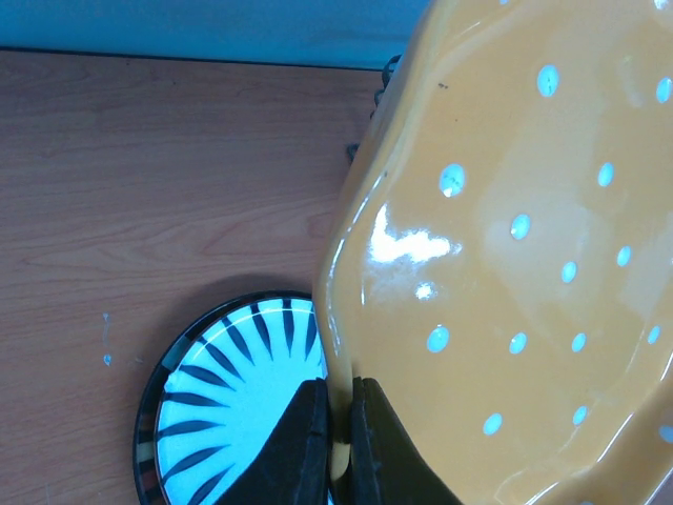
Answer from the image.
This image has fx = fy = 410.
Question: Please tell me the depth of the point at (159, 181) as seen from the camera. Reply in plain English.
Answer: Seen from the camera, the point at (159, 181) lies at a depth of 37.9 centimetres.

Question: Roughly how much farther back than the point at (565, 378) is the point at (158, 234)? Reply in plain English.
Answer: The offset in depth of the point at (158, 234) relative to the point at (565, 378) is 21.2 centimetres.

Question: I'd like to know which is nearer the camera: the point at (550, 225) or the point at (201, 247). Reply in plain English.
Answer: From the camera's viewpoint, the closer of the point at (550, 225) and the point at (201, 247) is the point at (550, 225).

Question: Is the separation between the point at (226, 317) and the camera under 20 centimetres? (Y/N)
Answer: N

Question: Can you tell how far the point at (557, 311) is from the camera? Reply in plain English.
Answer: From the look of it, the point at (557, 311) is 14.1 centimetres from the camera.

